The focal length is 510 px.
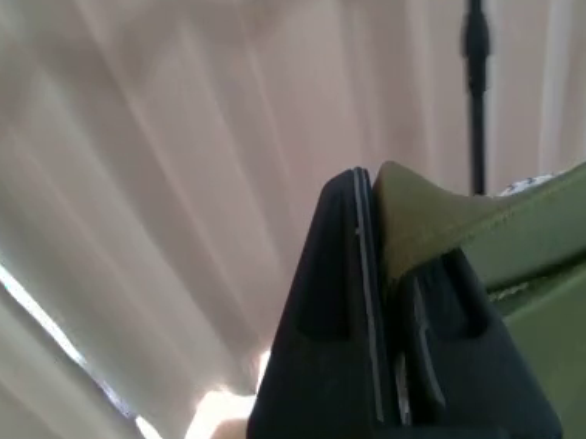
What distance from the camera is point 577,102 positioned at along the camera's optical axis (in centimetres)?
119.8

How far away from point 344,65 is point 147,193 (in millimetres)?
375

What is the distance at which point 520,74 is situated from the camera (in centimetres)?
104.9

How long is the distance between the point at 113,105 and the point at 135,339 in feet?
1.440

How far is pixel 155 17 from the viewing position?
649 mm

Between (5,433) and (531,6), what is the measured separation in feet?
4.124

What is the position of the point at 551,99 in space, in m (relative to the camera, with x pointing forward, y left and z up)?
(1.142, -0.621, 0.289)

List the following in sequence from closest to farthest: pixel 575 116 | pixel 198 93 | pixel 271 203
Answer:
pixel 198 93, pixel 271 203, pixel 575 116

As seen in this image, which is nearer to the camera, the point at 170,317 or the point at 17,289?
the point at 17,289

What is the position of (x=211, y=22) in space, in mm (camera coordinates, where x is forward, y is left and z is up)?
(688, 111, 271)

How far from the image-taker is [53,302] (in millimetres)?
788

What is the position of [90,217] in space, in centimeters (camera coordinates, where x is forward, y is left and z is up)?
(75.8, 29.5, 0.4)

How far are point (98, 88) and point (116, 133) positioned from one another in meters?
0.066

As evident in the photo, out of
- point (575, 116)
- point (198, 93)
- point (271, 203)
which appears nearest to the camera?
point (198, 93)

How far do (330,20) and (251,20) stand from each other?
0.126m

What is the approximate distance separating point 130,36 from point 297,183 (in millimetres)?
383

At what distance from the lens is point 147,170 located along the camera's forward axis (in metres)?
0.758

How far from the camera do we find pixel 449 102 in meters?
0.993

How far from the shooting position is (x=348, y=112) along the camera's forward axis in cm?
87.6

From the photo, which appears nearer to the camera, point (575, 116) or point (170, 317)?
point (170, 317)

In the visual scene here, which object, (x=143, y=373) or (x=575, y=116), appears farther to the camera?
(x=575, y=116)

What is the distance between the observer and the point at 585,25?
41.95 inches

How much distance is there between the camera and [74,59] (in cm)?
63.2
